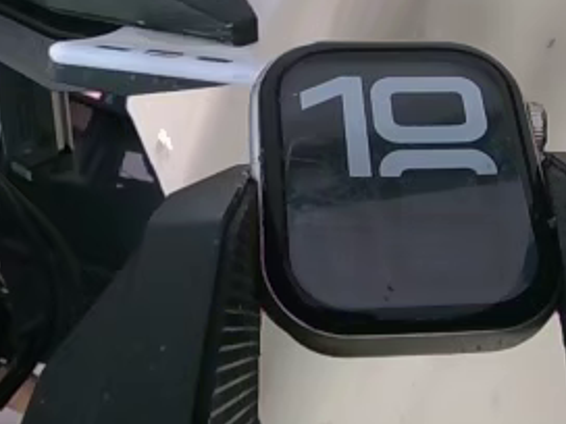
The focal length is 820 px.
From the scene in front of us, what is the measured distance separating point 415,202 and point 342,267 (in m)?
0.012

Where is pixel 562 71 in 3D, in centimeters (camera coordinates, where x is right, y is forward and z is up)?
(6.5, 18.5, 3.2)

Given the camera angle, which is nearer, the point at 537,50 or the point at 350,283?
the point at 350,283

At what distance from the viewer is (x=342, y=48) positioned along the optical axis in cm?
10.6

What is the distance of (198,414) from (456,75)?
0.059 meters

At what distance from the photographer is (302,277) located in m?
0.092

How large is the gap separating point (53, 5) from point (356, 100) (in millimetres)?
55

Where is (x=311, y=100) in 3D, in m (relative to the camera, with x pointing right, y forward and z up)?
(0.003, 0.102, 0.014)

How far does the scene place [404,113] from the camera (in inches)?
3.96

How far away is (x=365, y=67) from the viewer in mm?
104

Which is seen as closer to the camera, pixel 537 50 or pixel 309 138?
pixel 309 138

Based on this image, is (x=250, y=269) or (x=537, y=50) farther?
(x=537, y=50)

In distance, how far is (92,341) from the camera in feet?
0.226

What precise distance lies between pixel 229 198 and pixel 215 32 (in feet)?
0.143

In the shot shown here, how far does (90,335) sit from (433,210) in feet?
0.141

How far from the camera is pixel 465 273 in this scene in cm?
9.2

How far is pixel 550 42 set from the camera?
191 millimetres

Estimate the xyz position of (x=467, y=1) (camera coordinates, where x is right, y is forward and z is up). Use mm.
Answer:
(53, 232, 61)

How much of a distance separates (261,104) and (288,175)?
0.011 metres

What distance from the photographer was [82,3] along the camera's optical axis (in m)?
0.123

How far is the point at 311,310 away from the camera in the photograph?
91 millimetres
